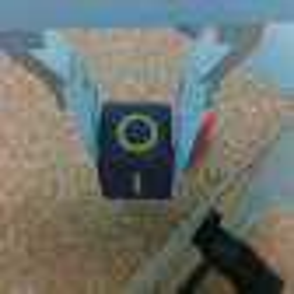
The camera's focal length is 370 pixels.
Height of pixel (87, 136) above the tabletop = 9 centimetres
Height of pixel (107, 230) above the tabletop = 0 centimetres
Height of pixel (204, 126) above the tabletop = 3 centimetres
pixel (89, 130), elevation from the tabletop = 9 centimetres
